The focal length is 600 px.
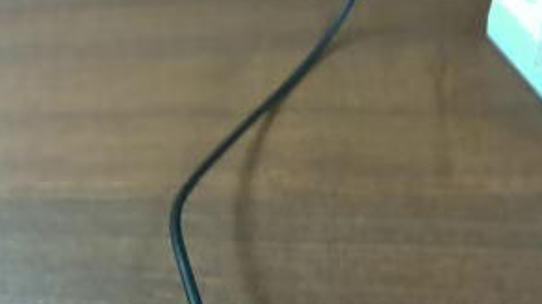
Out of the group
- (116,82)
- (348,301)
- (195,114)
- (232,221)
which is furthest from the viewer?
(116,82)

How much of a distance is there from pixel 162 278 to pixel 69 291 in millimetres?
36

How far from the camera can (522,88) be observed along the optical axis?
0.279m

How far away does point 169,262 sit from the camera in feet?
0.757

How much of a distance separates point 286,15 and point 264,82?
58 millimetres

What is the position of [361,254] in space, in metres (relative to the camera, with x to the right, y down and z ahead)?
(0.033, 0.038, 0.225)

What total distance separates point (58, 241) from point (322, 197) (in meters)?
0.109

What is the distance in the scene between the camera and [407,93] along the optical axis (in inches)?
11.18

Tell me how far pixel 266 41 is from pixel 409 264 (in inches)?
6.05

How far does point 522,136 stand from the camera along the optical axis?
0.847ft

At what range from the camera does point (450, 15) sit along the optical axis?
323 millimetres

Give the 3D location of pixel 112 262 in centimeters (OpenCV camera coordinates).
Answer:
(-6.2, 4.3, 23.4)

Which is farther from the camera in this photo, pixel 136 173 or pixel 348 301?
pixel 136 173

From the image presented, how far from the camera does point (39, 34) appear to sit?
35.6 centimetres

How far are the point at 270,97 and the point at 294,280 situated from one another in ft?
0.339

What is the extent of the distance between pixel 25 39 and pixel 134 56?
7.7cm

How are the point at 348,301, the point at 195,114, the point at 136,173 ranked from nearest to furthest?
the point at 348,301
the point at 136,173
the point at 195,114

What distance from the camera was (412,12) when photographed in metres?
0.329

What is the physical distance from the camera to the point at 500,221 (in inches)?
9.05

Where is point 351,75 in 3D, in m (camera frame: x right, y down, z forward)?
(0.039, -0.038, 0.298)

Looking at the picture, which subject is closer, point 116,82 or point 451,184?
point 451,184

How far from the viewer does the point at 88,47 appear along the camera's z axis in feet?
1.116
